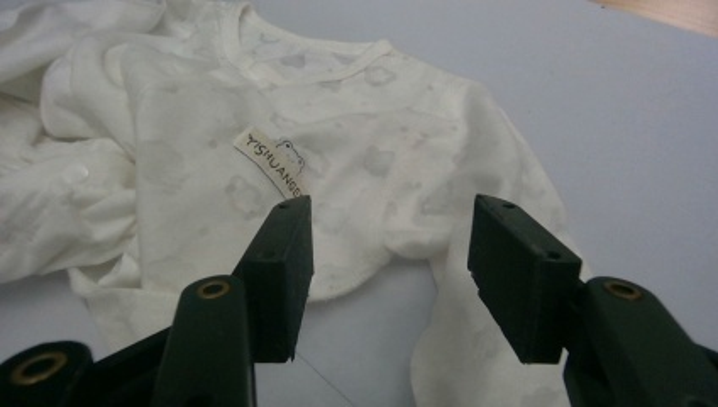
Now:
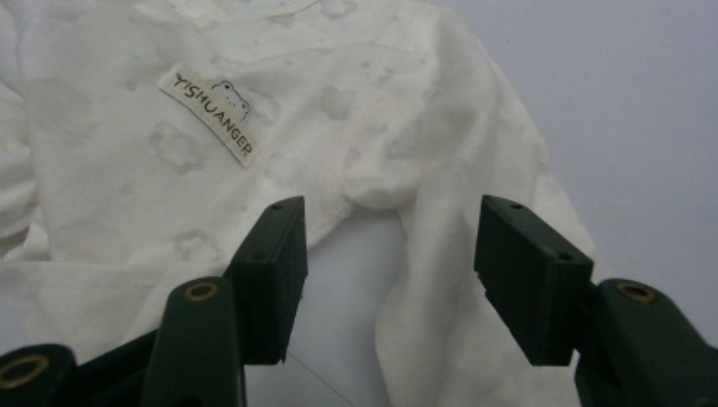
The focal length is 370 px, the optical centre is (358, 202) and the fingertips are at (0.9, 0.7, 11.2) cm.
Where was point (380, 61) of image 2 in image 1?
[416, 127]
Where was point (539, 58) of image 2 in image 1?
[557, 128]
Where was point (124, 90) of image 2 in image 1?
[208, 149]
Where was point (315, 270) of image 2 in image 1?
[356, 310]
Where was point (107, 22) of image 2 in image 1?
[199, 93]
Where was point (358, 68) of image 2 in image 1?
[397, 132]
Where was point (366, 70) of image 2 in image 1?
[404, 134]
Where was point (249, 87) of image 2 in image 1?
[304, 145]
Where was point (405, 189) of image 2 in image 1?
[438, 242]
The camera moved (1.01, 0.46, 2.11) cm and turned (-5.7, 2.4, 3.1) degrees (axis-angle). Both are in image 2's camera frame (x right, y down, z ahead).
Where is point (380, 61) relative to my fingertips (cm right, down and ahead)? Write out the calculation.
Match in image 1: (416, 127)
Lens distortion: small
Without the rotation = (416, 127) rotated by (5.7, -2.4, -3.1) degrees = (396, 86)
Parallax in y = 86 − 61 = 25 px
Pixels from centre = 86 − 202 = -116 px
Depth = (focal length × move down − pixels from centre × move ahead) / parallax = (370 × 0.46 − (-116) × 2.11) / 25 = (170.2 − (-244.76)) / 25 = 414.96 / 25 = 16.6 cm
Right of the camera = (x − centre x) × depth / focal length = (380 − 358) × 16.6 / 370 = 1.0 cm
Down from the camera = (y − centre y) × depth / focal length = (61 − 202) × 16.6 / 370 = -6.3 cm
From the fingertips = (right, down, depth) − fingertips = (1.0, -6.3, 16.6) − (0.9, 0.7, 11.2) = (0.1, -7.0, 5.4) cm
Between the fingers? no
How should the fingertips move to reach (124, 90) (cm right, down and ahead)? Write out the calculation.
Match in image 1: (208, 149)
Lens distortion: small
Without the rotation = (208, 149) rotated by (5.7, -2.4, -3.1) degrees = (183, 118)
Parallax in x = 183 − 124 = 59 px
Pixels from centre = 183 − 358 = -175 px
Depth = (focal length × move right − pixels from centre × move ahead) / parallax = (370 × 1.01 − (-175) × 2.11) / 59 = (373.7 − (-369.25)) / 59 = 742.95 / 59 = 12.6 cm
Right of the camera ≈ -8.1 cm
Down from the camera ≈ -3.9 cm
From the fingertips = (right, down, depth) − fingertips = (-8.1, -3.9, 12.6) − (0.9, 0.7, 11.2) = (-9.0, -4.6, 1.4) cm
Between the fingers? no
